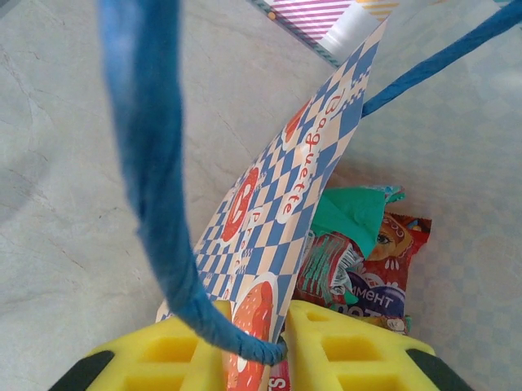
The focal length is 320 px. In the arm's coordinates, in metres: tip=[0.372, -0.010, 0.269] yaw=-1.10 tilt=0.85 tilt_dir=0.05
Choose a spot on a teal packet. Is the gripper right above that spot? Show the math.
Teal packet: at (351, 213)
Spot straight below the gripper: (259, 317)
Offset right in the picture ~ 0.121 m
Offset up in the picture ~ 0.064 m
Picture right, in the arm's axes = (cos(yaw), sin(yaw)) = (cos(-1.10), sin(-1.10)) = (0.454, -0.891)
Picture up, in the arm's axes = (-sin(yaw), cos(yaw)) = (0.891, 0.454)
Move = offset right * picture right + offset up * picture up = 0.121 * (0.454, -0.891) + 0.064 * (0.891, 0.454) = (0.112, -0.079) m
Target = tip + move = (0.372, -0.010) + (0.112, -0.079) = (0.484, -0.089) m
Distance to move = sqrt(0.112**2 + (-0.079)**2) = 0.137 m
Lined up (within 0.02 m)? 0.137 >= 0.02, so no
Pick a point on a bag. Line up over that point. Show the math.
Bag: at (276, 212)
Spot straight below the gripper: (259, 317)
Offset right in the picture ~ 0.017 m
Offset up in the picture ~ 0.037 m
Picture right, in the arm's axes = (cos(yaw), sin(yaw)) = (cos(-1.10), sin(-1.10)) = (0.454, -0.891)
Picture up, in the arm's axes = (-sin(yaw), cos(yaw)) = (0.891, 0.454)
Move = offset right * picture right + offset up * picture up = 0.017 * (0.454, -0.891) + 0.037 * (0.891, 0.454) = (0.041, 0.002) m
Target = tip + move = (0.372, -0.010) + (0.041, 0.002) = (0.413, -0.008) m
Distance to move = sqrt(0.041**2 + 0.002**2) = 0.041 m
Lined up before moving (within 0.02 m)? 0.041 >= 0.02, so no
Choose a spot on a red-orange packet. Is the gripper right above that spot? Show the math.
Red-orange packet: at (395, 244)
Spot straight below the gripper: (259, 317)
Offset right in the picture ~ 0.179 m
Offset up in the picture ~ 0.046 m
Picture right, in the arm's axes = (cos(yaw), sin(yaw)) = (cos(-1.10), sin(-1.10)) = (0.454, -0.891)
Picture up, in the arm's axes = (-sin(yaw), cos(yaw)) = (0.891, 0.454)
Move = offset right * picture right + offset up * picture up = 0.179 * (0.454, -0.891) + 0.046 * (0.891, 0.454) = (0.122, -0.139) m
Target = tip + move = (0.372, -0.010) + (0.122, -0.139) = (0.494, -0.149) m
Distance to move = sqrt(0.122**2 + (-0.139)**2) = 0.185 m
Lined up (within 0.02 m)? 0.185 >= 0.02, so no
